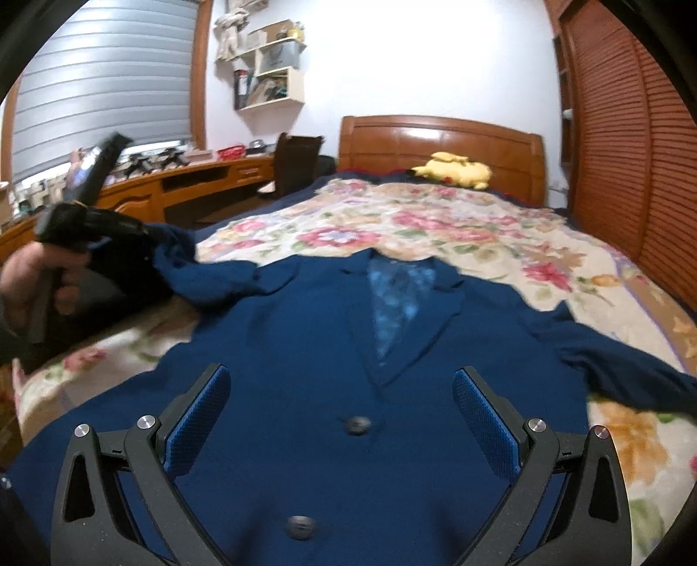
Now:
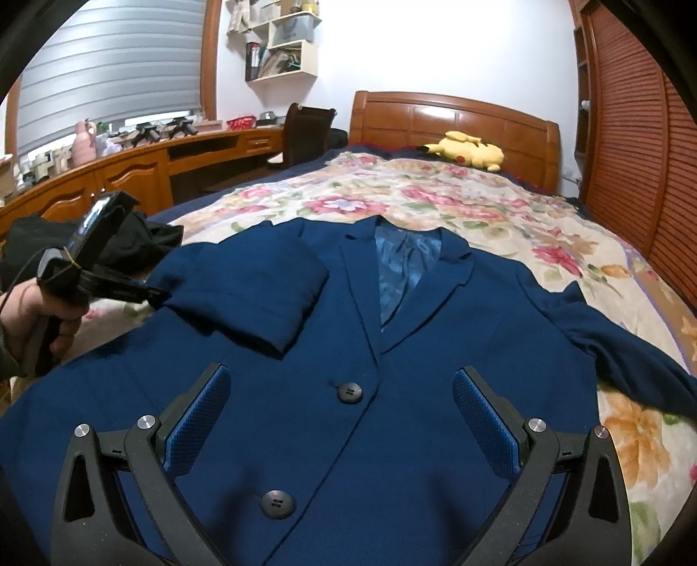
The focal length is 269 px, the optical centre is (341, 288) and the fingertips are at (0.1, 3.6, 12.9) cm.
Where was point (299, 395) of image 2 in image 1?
[310, 430]
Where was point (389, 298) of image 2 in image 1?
[386, 332]
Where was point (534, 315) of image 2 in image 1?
[525, 338]
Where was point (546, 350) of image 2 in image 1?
[537, 371]
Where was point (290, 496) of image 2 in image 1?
[314, 521]
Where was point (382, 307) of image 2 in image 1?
[380, 342]
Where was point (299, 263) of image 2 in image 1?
[297, 302]
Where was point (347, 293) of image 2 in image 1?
[345, 329]
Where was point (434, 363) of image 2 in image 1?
[432, 393]
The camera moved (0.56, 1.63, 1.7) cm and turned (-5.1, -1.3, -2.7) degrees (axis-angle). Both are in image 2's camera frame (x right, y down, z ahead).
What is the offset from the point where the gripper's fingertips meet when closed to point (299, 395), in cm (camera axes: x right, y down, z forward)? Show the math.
Same point in image 1: (310, 430)
Lens distortion: too large to triangulate
Depth by eye: about 18.2 cm
Right of the camera: about -3.0 cm
Down from the camera: about 7.8 cm
Offset = (right, down, depth) - fingertips = (-3.0, 7.8, 18.2) - (0.1, 3.6, 12.9) = (-3.1, 4.2, 5.3) cm
Is that point where the fingertips would close? no
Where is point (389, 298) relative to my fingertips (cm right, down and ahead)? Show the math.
Same point in image 1: (386, 332)
Lens distortion: too large to triangulate
Depth by eye: about 29.7 cm
Right of the camera = (x - centre x) * depth / focal length = (389 - 341) * 29.7 / 269 = 5.3 cm
Down from the camera = (y - centre y) * depth / focal length = (298 - 288) * 29.7 / 269 = 1.1 cm
Offset = (right, down, depth) - fingertips = (5.3, 1.1, 29.7) - (0.1, 3.6, 12.9) = (5.2, -2.5, 16.8) cm
Is that point where the fingertips would close? no
